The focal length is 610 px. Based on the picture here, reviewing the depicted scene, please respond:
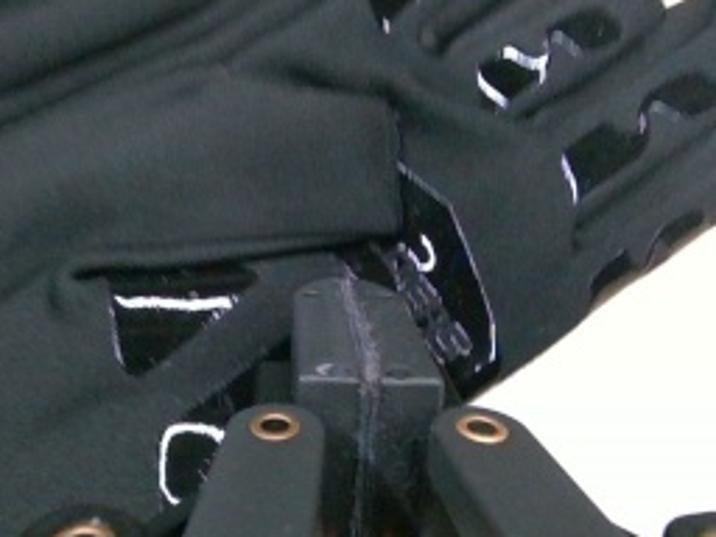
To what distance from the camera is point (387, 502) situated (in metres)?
0.077

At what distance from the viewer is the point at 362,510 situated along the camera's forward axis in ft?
0.252

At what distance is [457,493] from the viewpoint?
2.50 inches

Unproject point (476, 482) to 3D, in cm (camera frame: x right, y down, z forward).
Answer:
(1.2, 2.1, 6.2)

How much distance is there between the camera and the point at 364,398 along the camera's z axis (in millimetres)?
75

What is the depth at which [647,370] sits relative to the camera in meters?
0.134

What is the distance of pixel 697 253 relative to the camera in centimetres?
12.7

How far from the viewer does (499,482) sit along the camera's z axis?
62mm

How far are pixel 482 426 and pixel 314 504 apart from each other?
0.96 inches

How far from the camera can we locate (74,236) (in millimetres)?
117

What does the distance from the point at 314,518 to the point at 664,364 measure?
0.104 metres

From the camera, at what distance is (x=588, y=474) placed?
0.124 meters

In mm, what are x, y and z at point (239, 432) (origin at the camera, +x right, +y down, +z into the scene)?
(-14, 19, 68)

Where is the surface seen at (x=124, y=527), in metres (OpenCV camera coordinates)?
(-0.022, 0.025, 0.055)
